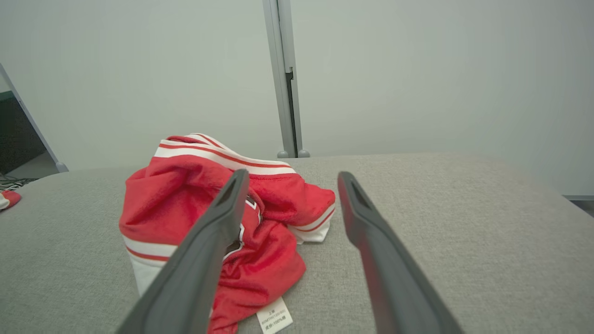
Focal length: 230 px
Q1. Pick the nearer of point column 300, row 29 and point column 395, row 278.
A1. point column 395, row 278

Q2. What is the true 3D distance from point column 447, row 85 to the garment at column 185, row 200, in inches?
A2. 27.0

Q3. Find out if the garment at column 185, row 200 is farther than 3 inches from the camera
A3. yep

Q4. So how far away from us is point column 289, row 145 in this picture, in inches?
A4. 29.6

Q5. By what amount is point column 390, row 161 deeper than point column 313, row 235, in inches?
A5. 6.6

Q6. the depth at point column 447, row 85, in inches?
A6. 23.5

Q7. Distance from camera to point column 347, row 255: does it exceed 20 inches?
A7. nope

